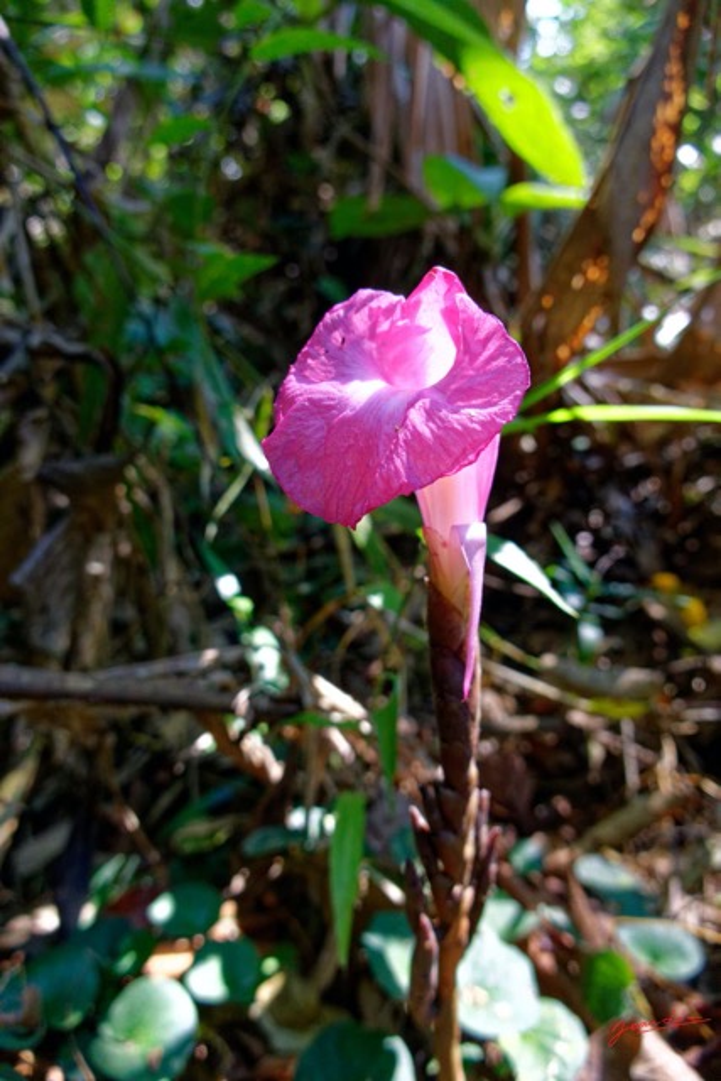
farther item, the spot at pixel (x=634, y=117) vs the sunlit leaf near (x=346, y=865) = the spot at pixel (x=634, y=117)
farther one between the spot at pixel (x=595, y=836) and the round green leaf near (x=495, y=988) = the spot at pixel (x=595, y=836)
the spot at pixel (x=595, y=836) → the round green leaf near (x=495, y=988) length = 5.0 inches
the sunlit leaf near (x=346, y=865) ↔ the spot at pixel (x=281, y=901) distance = 4.4 inches
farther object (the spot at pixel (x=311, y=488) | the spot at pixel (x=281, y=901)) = the spot at pixel (x=281, y=901)
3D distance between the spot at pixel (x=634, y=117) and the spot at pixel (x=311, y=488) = 12.0 inches
